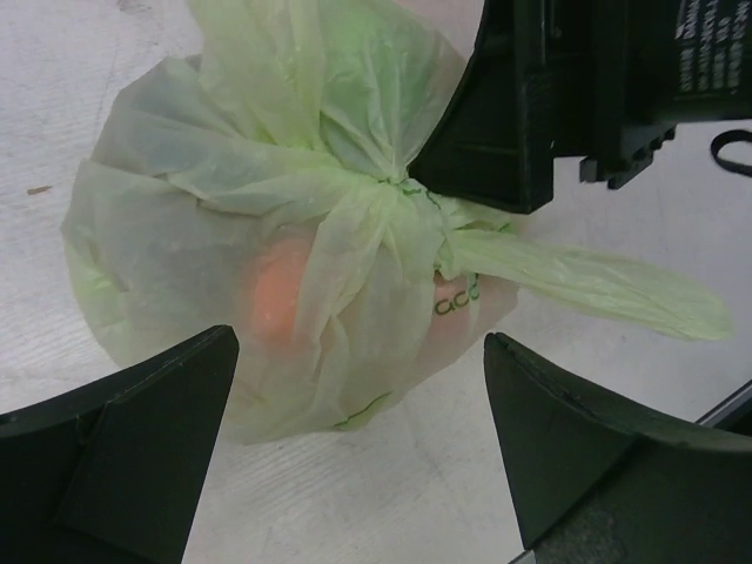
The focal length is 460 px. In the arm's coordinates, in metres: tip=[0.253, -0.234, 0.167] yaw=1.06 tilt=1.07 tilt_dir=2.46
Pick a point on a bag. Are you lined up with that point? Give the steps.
Bag: pixel (247, 199)
Where the gripper would land if it went straight down: (321, 345)
Error right in the image: about -0.037 m
Error up in the image: about 0.063 m
Image right, in the arm's axes = (cos(yaw), sin(yaw)) = (cos(1.06), sin(1.06)) = (0.489, 0.872)
Image up, in the arm's axes = (-sin(yaw), cos(yaw)) = (-0.872, 0.489)
Move = error right * image right + error up * image up = -0.037 * (0.489, 0.872) + 0.063 * (-0.872, 0.489) = (-0.073, -0.001) m
New position = tip + move = (0.253, -0.234) + (-0.073, -0.001) = (0.180, -0.235) m
Distance to move = sqrt((-0.073)^2 + (-0.001)^2) = 0.073 m
Lined up (within 0.02 m)? 0.073 >= 0.02, so no
